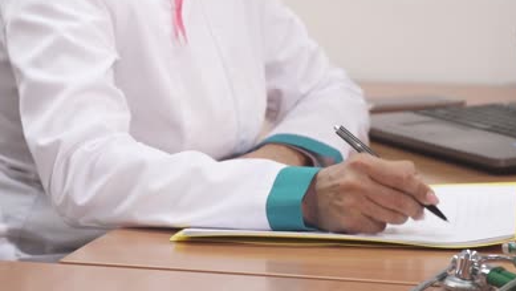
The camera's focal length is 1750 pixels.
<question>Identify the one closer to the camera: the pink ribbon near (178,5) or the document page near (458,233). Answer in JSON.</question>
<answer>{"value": "document page"}</answer>
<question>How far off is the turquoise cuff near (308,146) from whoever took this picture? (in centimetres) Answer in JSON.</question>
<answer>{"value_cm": 185.5}</answer>
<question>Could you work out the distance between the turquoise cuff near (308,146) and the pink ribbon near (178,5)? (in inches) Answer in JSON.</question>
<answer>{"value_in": 8.9}</answer>
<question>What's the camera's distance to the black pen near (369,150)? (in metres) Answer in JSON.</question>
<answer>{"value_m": 1.574}</answer>
